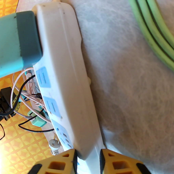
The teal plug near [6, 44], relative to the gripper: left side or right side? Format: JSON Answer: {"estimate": "left"}
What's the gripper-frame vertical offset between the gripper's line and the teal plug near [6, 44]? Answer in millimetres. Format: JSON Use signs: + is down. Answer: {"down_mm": -87}
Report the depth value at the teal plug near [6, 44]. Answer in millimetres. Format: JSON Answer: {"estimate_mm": 48}
